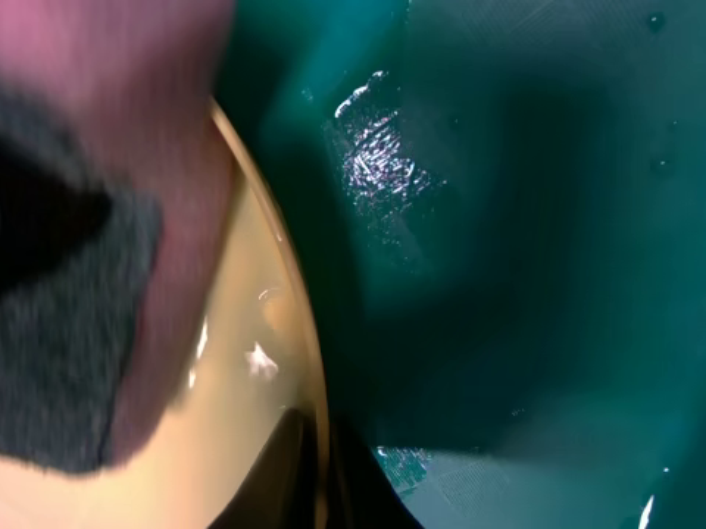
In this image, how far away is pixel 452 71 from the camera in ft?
0.242

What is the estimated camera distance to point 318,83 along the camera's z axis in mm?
78

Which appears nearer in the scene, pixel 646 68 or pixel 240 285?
pixel 646 68

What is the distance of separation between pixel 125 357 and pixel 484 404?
72mm

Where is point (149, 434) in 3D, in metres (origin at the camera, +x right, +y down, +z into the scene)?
(-0.046, 0.039, 0.105)

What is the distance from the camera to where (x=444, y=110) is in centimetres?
7.6

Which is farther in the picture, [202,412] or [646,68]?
[202,412]

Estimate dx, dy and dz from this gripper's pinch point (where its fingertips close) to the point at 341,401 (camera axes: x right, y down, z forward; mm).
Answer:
(5, -7, 0)

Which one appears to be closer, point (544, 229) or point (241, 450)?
point (544, 229)

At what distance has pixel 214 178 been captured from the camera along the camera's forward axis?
0.084 m

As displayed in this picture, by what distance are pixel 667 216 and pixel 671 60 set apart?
0.022 m

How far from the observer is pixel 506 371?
0.086 meters

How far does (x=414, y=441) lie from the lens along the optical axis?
0.310ft

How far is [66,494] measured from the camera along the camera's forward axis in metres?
0.119

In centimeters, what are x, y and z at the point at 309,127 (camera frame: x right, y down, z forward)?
(-0.7, -2.3, 8.1)

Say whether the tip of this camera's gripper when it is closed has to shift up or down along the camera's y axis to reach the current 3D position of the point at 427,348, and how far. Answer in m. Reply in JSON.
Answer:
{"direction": "up", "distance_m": 0.019}

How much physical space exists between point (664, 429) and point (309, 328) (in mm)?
62

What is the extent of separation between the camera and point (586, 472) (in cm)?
8.9

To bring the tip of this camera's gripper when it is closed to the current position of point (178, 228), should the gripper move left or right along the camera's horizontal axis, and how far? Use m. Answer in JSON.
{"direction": "left", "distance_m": 0.025}

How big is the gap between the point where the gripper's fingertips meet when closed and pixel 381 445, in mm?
13

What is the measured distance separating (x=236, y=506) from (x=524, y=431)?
0.055 metres

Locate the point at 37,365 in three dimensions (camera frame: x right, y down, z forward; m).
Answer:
(-0.067, 0.021, 0.096)

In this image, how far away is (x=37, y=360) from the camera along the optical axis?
0.095 m

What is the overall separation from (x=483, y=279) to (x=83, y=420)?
90mm

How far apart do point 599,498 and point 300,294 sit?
0.066 meters
